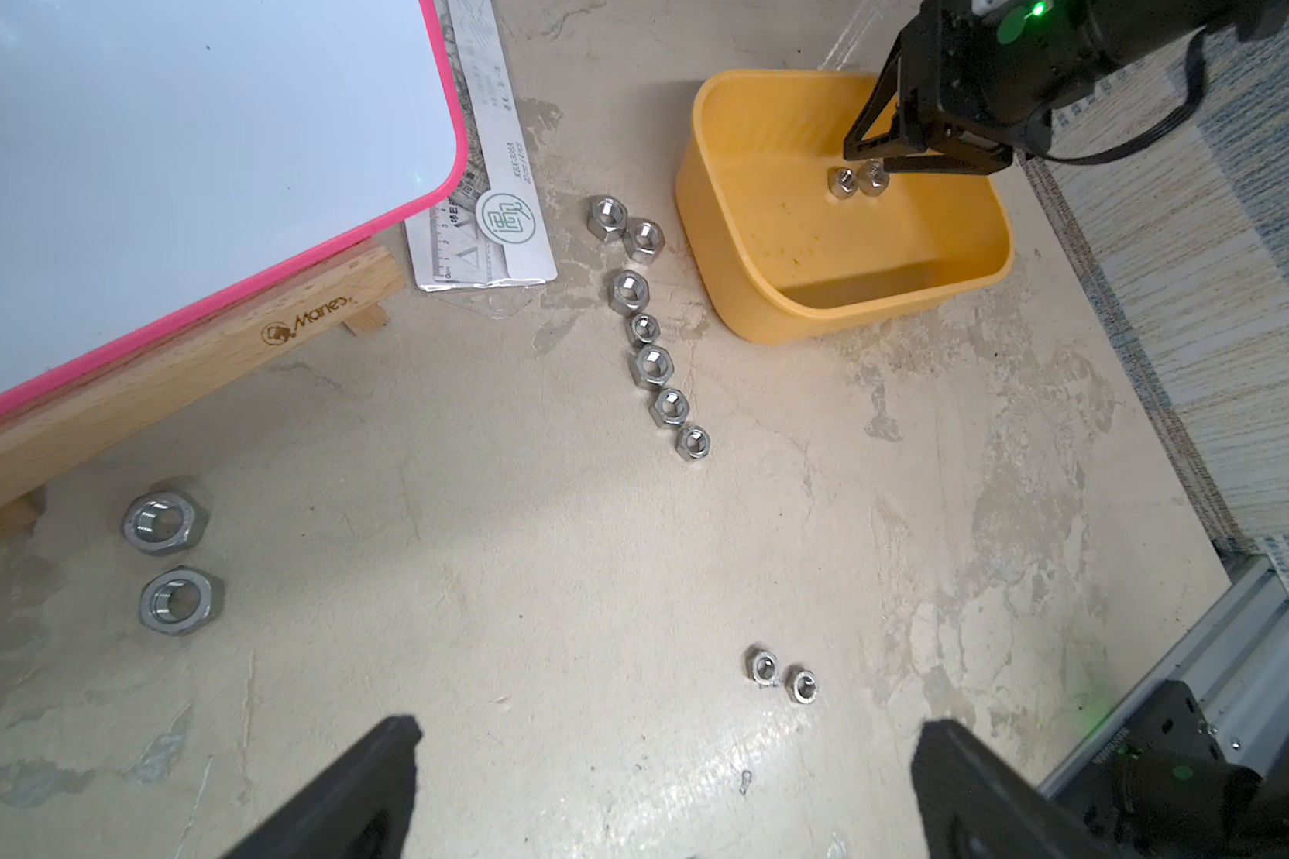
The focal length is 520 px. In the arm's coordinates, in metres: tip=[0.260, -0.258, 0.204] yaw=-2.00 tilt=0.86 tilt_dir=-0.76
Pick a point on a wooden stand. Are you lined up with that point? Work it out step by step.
Wooden stand: pixel (198, 352)
Where the gripper would land if lowered vertically: (549, 679)
Error right in the picture ≈ -0.143 m
Error up in the picture ≈ 0.111 m
Picture right, in the arm's axes = (cos(yaw), sin(yaw)) = (cos(-2.00), sin(-2.00)) = (-0.416, -0.909)
Picture up, in the arm's axes = (-sin(yaw), cos(yaw)) = (0.909, -0.416)
Move = error right × picture right + error up × picture up = -0.143 × (-0.416, -0.909) + 0.111 × (0.909, -0.416) = (0.160, 0.084) m
Target = tip + move = (0.260, -0.258) + (0.160, 0.084) = (0.420, -0.174) m
Distance to move = √(0.160² + 0.084²) = 0.181 m
Lined up (within 0.02 m)? 0.181 ≥ 0.02, so no
